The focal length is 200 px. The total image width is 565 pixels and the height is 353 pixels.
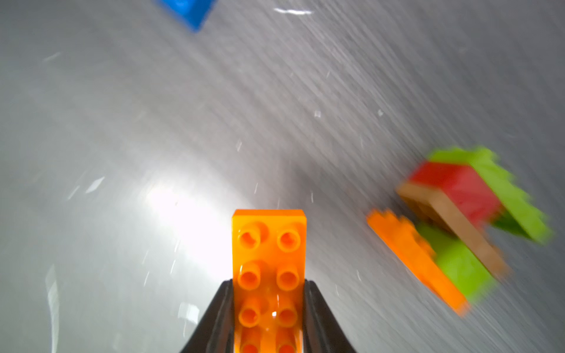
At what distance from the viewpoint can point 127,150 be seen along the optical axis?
0.141 meters

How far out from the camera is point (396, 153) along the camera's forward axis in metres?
0.141

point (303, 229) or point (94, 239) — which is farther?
point (94, 239)

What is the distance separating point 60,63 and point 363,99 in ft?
0.680

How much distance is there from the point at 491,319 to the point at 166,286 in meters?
0.258

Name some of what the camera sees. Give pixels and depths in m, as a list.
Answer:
- orange oblong brick (269, 238): 0.080 m

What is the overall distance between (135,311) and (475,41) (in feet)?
1.006

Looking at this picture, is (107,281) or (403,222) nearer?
(403,222)

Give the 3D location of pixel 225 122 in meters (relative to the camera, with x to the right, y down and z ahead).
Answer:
(-0.034, -0.036, 0.138)

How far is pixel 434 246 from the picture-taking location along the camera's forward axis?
0.124 metres

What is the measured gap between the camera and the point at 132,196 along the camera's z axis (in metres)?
0.145

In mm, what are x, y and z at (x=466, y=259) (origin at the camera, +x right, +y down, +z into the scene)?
(114, 45, 117)

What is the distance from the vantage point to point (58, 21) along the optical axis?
0.427ft

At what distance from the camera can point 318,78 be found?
134mm

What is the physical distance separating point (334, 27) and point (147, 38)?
0.124 meters

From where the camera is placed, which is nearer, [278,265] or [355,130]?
[278,265]

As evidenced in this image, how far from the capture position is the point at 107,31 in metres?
0.131

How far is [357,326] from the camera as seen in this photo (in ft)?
0.518
